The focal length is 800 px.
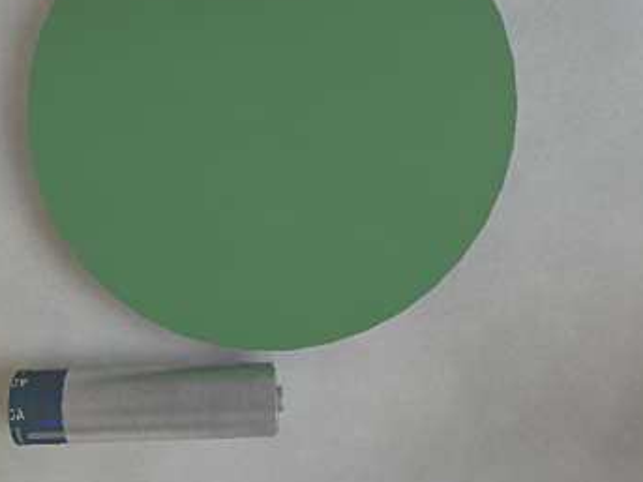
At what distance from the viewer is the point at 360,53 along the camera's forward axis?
0.14 metres

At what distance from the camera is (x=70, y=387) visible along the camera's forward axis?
0.14m

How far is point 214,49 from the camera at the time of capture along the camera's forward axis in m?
0.14

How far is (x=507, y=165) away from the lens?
0.15m

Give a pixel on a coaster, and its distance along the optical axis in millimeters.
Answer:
(272, 107), 139 millimeters

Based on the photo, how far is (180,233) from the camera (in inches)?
5.71

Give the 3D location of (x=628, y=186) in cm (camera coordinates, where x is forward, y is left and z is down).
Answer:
(15.6, -5.6, -1.0)

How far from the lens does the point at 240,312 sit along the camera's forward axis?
15.1cm

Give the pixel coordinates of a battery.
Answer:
[145, 404]

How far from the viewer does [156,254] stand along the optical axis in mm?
146

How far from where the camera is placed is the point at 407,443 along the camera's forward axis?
0.17m
